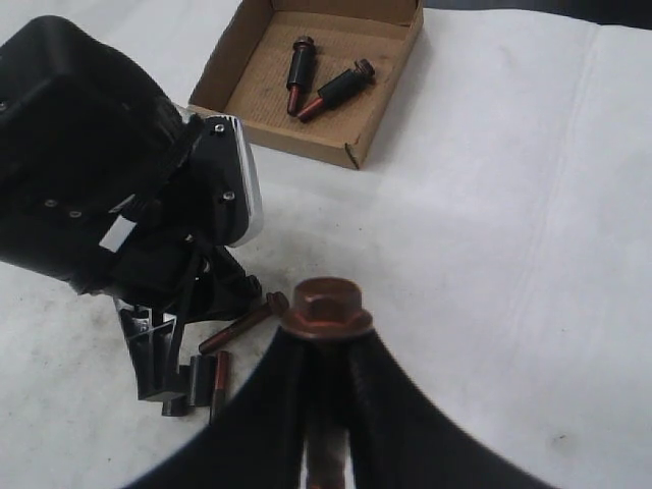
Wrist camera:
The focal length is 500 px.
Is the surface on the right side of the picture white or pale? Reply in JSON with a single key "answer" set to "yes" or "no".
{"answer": "yes"}
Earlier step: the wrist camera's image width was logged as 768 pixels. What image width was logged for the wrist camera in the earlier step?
The logged image width was 768 pixels.
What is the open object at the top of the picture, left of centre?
A cardboard box
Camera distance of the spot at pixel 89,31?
55.3 centimeters
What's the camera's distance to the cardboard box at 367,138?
38.6 centimeters
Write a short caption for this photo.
Robot grippers working over a white surface
